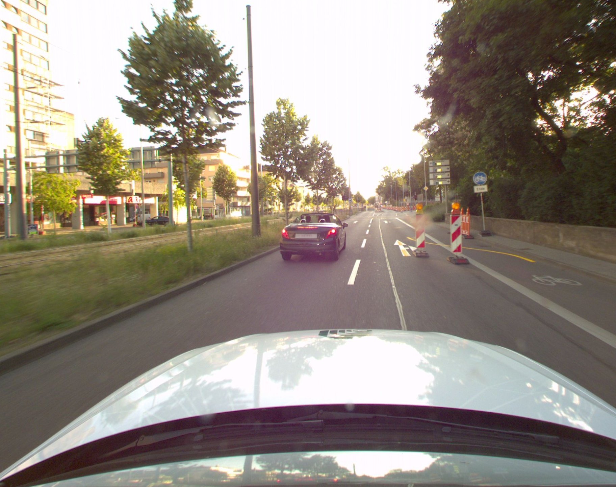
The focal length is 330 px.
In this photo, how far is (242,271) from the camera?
8.34m

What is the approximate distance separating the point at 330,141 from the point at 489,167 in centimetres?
1462

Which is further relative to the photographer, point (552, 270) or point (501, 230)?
point (501, 230)

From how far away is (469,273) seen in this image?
7.07 m

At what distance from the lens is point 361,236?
643 inches

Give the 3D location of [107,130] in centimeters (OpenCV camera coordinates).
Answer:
(-1193, -673, 2036)

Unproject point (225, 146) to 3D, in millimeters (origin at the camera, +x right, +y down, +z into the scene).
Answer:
(-2189, -2573, 8787)

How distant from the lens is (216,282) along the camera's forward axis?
23.4 ft

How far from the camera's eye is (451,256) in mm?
8905

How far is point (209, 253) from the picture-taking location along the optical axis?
8.96m

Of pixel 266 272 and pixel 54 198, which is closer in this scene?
pixel 266 272

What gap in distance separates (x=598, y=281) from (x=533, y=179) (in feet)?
31.4

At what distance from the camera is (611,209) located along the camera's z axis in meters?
8.90

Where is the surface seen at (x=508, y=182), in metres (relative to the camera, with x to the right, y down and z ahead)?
(10.90, -3.23, 16.57)

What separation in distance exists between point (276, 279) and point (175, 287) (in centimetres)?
191

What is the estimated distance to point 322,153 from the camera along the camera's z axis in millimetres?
27947

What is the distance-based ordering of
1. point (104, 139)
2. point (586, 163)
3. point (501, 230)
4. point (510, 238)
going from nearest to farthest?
1. point (586, 163)
2. point (510, 238)
3. point (501, 230)
4. point (104, 139)

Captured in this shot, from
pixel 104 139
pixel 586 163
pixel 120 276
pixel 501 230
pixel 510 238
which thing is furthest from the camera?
pixel 104 139

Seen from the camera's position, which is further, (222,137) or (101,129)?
(101,129)

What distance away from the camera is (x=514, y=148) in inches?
527

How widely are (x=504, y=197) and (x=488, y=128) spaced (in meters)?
7.30

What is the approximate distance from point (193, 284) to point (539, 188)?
13.0 meters

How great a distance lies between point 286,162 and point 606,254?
562 inches
